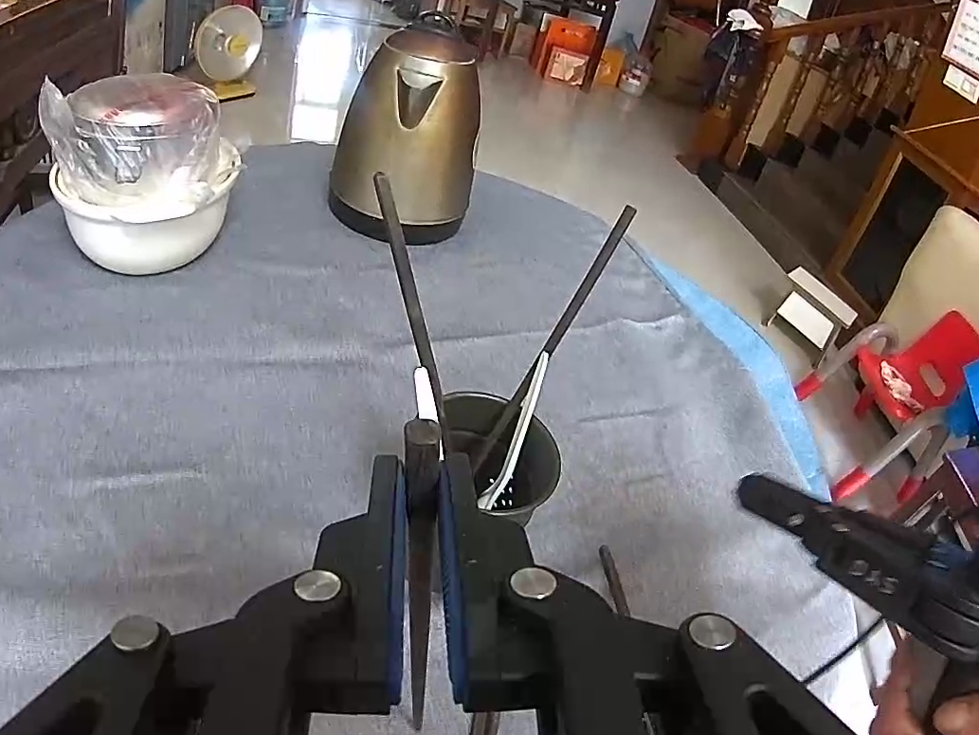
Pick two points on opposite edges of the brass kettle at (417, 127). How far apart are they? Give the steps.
True size ≈ 13.3 cm
Endpoints: (346, 114), (477, 139)
Size in pixels = √((477 - 346)² + (139 - 114)²) = 133 px
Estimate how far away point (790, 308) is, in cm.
175.0
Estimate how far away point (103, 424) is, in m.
0.352
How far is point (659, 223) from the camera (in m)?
2.250
